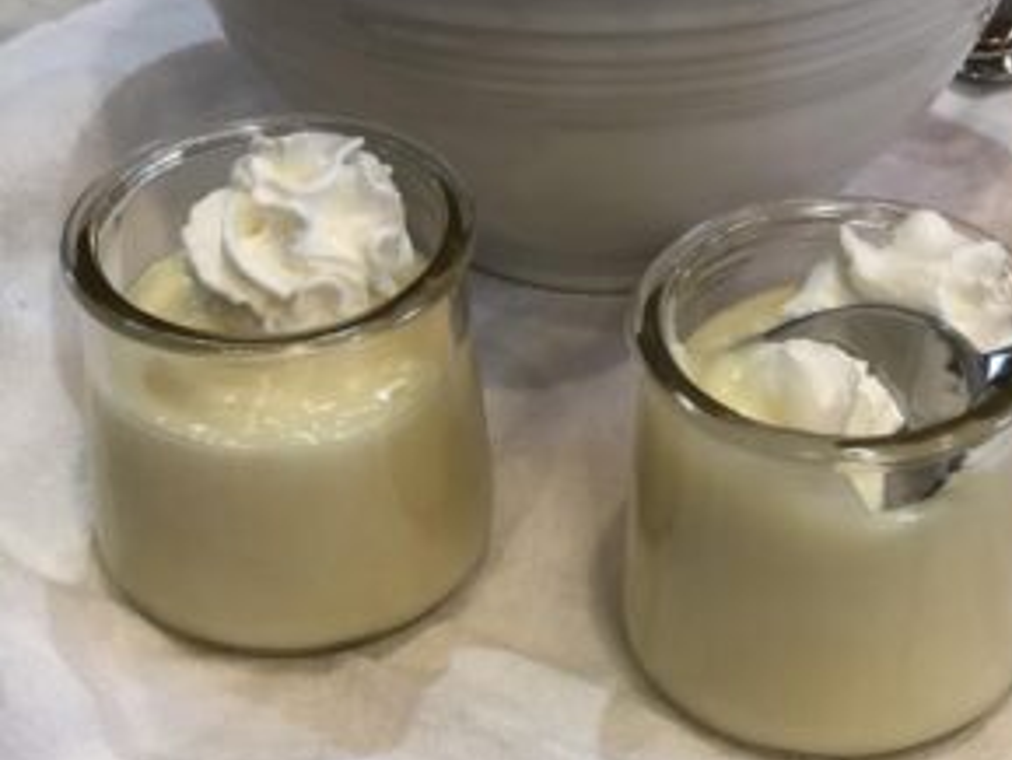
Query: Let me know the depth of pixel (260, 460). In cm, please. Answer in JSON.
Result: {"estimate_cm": 58.8}
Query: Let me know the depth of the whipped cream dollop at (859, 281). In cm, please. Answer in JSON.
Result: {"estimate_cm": 59.7}
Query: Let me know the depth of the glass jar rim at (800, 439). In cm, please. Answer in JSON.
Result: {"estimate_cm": 55.8}
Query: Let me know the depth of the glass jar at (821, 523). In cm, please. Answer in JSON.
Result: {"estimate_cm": 56.4}
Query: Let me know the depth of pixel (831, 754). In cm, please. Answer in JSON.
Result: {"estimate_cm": 58.8}
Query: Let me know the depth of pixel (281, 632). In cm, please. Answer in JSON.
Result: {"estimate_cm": 60.6}
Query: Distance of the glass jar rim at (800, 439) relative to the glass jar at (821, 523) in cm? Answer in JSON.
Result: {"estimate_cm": 1.6}
